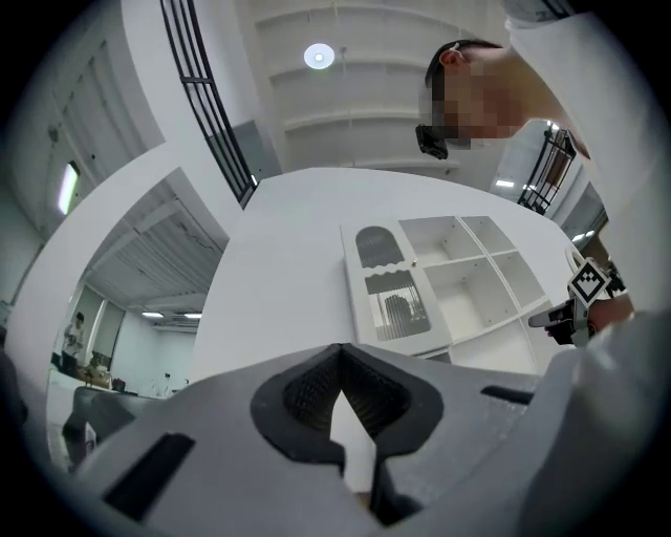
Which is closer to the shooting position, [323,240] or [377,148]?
[323,240]

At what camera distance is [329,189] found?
5.281 feet

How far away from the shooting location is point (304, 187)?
172.6 centimetres

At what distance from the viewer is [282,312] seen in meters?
0.825

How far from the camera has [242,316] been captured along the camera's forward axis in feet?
2.746

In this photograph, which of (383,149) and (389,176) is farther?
(383,149)

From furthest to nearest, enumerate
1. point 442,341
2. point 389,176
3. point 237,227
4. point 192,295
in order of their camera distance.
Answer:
point 192,295 → point 389,176 → point 237,227 → point 442,341

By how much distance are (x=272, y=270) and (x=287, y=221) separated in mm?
518

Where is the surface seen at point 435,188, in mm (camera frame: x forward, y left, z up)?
(1461, -1071, 861)

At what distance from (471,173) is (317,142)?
15.713 ft

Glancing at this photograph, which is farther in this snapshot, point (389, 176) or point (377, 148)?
point (377, 148)

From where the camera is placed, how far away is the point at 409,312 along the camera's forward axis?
1.654ft

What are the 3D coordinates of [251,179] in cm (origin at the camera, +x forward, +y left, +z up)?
(206.3, 131.5, 133.3)

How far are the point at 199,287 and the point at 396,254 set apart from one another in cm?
328.2

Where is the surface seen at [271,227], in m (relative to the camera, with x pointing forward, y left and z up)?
(1.316, 0.586, 0.354)

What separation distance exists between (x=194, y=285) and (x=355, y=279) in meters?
3.142

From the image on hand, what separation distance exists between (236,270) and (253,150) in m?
4.634

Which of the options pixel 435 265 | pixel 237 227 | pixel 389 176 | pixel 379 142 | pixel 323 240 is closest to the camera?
pixel 435 265

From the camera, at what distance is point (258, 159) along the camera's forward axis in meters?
3.947

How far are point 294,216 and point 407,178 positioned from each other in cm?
136.3

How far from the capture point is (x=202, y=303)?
2.819 metres

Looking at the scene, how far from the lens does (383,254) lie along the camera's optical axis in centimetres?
66.1

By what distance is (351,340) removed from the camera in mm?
693
